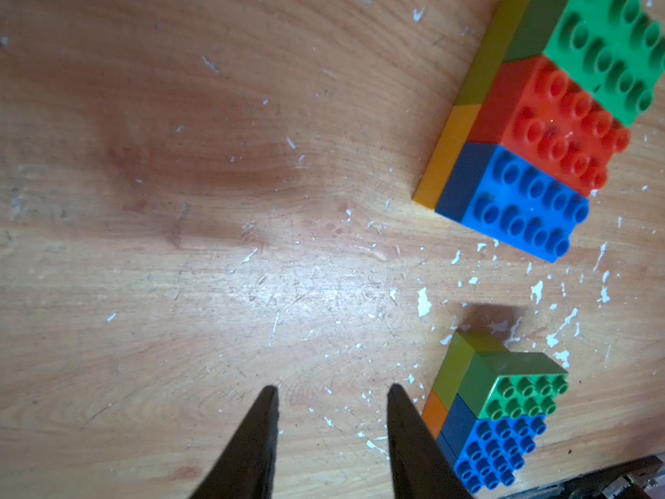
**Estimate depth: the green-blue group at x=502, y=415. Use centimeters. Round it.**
Close to 17 centimeters.

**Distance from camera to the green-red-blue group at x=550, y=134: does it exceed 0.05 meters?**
yep

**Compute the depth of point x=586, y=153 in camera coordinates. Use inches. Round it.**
5 inches or so.

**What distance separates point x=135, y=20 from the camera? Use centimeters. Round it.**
Roughly 9 centimeters from the viewpoint.

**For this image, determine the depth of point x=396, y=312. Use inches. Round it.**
I'd say 7 inches.

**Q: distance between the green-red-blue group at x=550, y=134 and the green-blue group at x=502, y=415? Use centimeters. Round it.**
Roughly 15 centimeters in a straight line.

